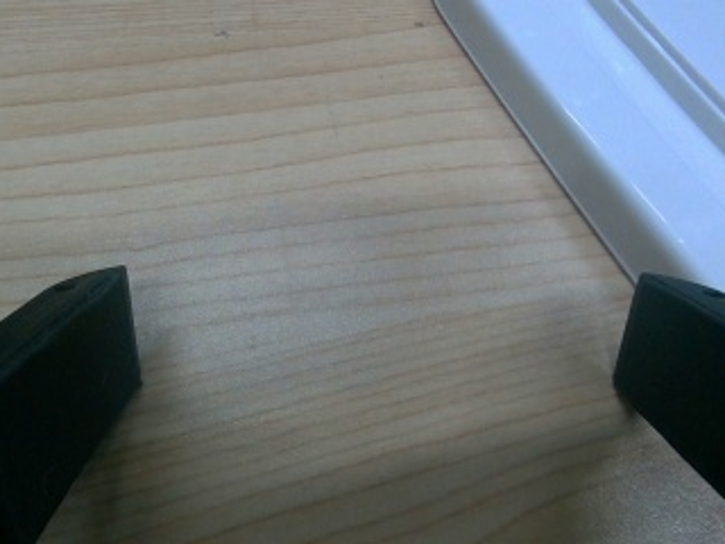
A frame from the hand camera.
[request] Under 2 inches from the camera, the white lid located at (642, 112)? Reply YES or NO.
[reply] NO
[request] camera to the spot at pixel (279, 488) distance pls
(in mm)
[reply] 90 millimetres
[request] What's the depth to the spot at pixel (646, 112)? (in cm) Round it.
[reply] 12 centimetres
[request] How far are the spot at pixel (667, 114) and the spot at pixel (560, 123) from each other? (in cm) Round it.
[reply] 3 centimetres
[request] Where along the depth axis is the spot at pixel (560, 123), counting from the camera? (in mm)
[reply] 121 millimetres
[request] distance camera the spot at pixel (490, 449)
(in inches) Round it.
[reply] 4 inches
